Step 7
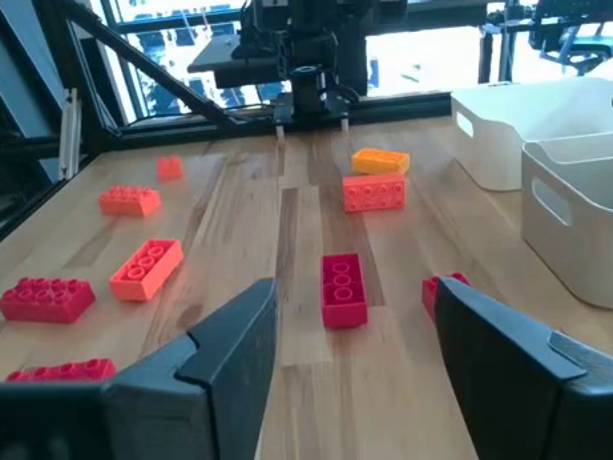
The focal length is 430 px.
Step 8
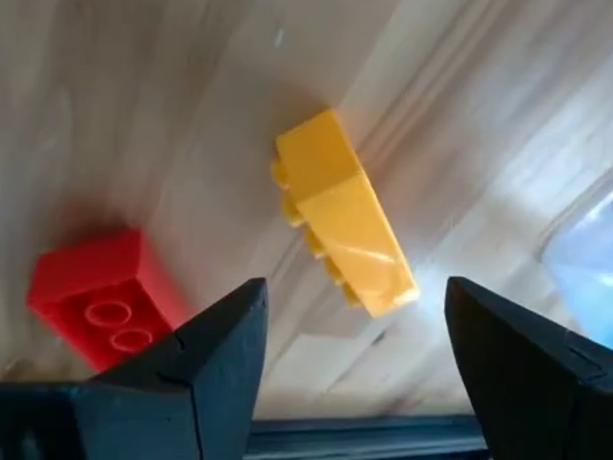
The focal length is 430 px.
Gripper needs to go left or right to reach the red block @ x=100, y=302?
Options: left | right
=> left
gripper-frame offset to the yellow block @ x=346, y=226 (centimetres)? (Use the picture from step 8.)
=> Left 0.3 centimetres, up 1.2 centimetres and forward 1.7 centimetres
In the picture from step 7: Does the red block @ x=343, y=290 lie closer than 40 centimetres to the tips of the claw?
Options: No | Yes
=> Yes
